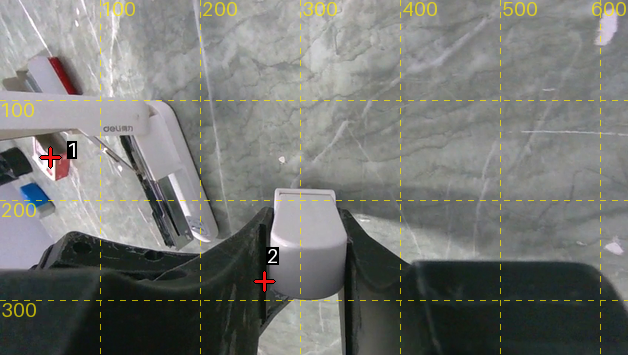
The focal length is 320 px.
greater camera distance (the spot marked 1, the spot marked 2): The spot marked 1.
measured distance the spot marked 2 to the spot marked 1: 34 centimetres.
